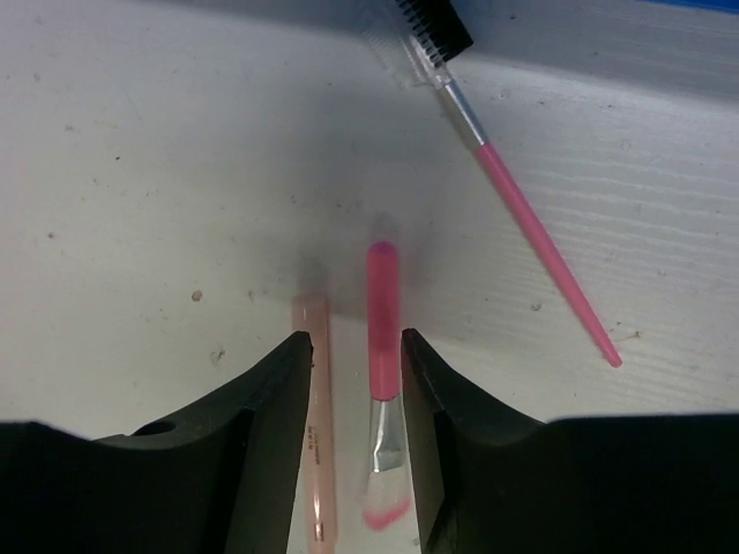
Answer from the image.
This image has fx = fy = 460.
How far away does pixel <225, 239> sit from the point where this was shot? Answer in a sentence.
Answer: The distance between the camera and pixel <225, 239> comes out to 0.170 m.
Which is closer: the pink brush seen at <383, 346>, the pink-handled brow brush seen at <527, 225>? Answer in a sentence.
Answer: Of the pink brush seen at <383, 346> and the pink-handled brow brush seen at <527, 225>, the camera is closer to the pink-handled brow brush.
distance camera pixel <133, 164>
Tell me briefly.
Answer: The depth of pixel <133, 164> is 0.168 m.
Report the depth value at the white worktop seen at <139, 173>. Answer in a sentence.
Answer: In this image, the depth of the white worktop seen at <139, 173> is roughly 0.169 m.
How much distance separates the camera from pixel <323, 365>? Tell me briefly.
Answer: The range from the camera to pixel <323, 365> is 0.177 m.
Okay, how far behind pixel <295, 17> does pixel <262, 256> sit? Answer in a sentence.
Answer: How much farther pixel <262, 256> is than pixel <295, 17> from the camera: 0.032 m.
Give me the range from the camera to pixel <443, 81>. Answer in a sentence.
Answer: Seen from the camera, pixel <443, 81> lies at a depth of 0.131 m.
